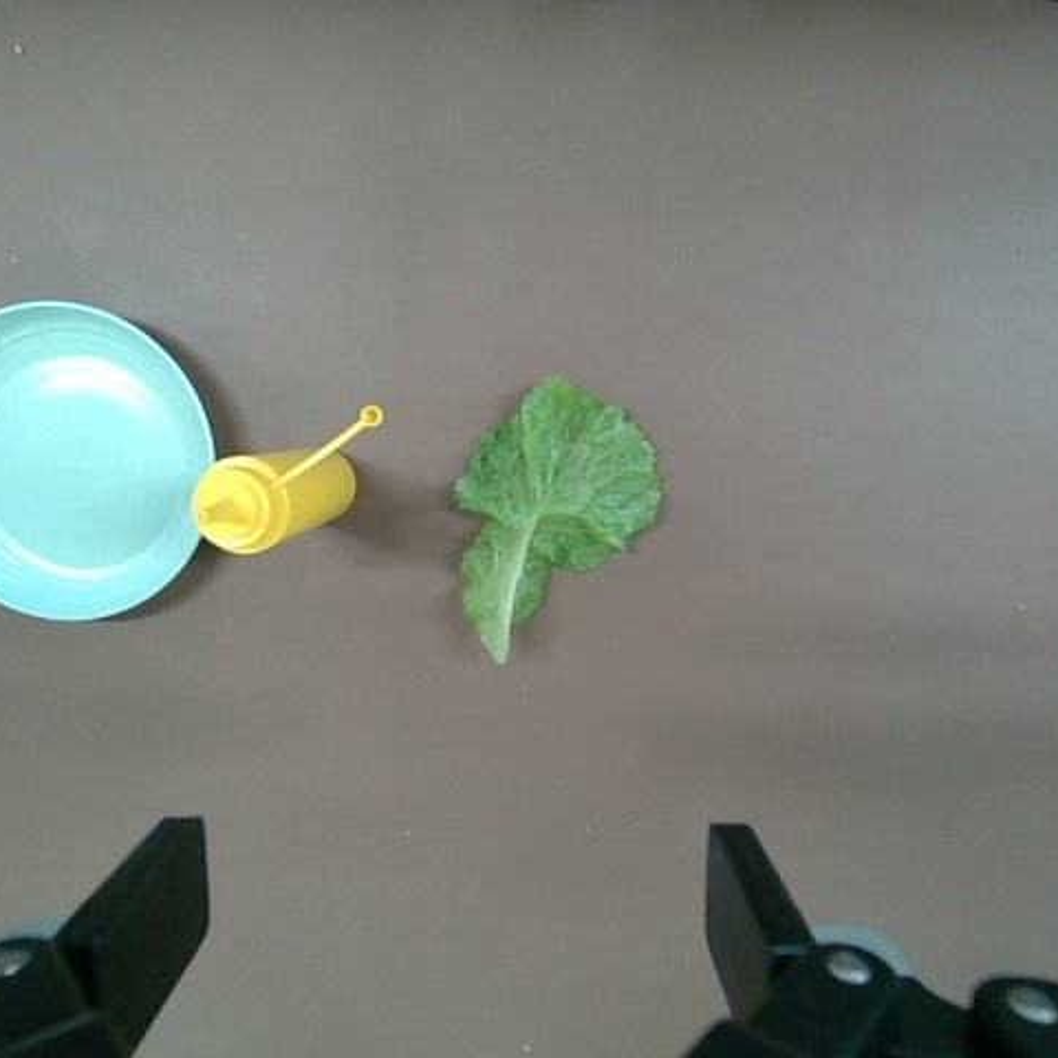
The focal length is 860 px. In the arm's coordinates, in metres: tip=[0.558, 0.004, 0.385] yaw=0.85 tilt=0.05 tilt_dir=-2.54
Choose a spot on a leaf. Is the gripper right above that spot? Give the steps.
Leaf: pixel (563, 483)
Going straight down, the gripper lands at: (527, 566)
Gap right in the image ≈ 0.022 m
Gap up in the image ≈ 0.052 m
Image right, in the arm's axes = (cos(yaw), sin(yaw)) = (cos(0.85), sin(0.85)) = (0.660, 0.751)
Image up, in the arm's axes = (-sin(yaw), cos(yaw)) = (-0.751, 0.660)
Move = gap right × image right + gap up × image up = 0.022 × (0.660, 0.751) + 0.052 × (-0.751, 0.660) = (-0.025, 0.051) m
Target = tip + move = (0.558, 0.004) + (-0.025, 0.051) = (0.533, 0.055) m
Distance to move = √((-0.025)² + 0.051²) = 0.057 m
Lined up (within 0.02 m)? 0.057 ≥ 0.02, so no
